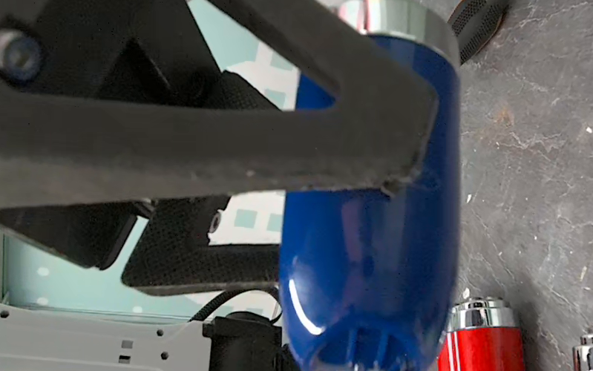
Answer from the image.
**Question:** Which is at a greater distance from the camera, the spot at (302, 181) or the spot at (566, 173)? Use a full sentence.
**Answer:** Between the spot at (302, 181) and the spot at (566, 173), the more distant from the lens is the spot at (566, 173).

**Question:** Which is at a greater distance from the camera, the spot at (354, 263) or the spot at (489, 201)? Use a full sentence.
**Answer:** Between the spot at (354, 263) and the spot at (489, 201), the more distant from the lens is the spot at (489, 201).

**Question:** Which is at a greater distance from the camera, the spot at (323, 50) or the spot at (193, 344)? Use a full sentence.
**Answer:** Between the spot at (323, 50) and the spot at (193, 344), the more distant from the lens is the spot at (193, 344).

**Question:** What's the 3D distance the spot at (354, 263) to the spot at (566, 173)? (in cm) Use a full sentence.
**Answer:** A straight line from the spot at (354, 263) to the spot at (566, 173) would be 21.3 centimetres long.

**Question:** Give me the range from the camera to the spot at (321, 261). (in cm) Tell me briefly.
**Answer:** The scene depth at the spot at (321, 261) is 8.8 centimetres.

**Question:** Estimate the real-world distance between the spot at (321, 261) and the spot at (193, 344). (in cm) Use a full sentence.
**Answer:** The spot at (321, 261) and the spot at (193, 344) are 37.2 centimetres apart.

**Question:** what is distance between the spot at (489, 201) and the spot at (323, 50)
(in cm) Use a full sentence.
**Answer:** The real-world distance between the spot at (489, 201) and the spot at (323, 50) is approximately 26.1 centimetres.

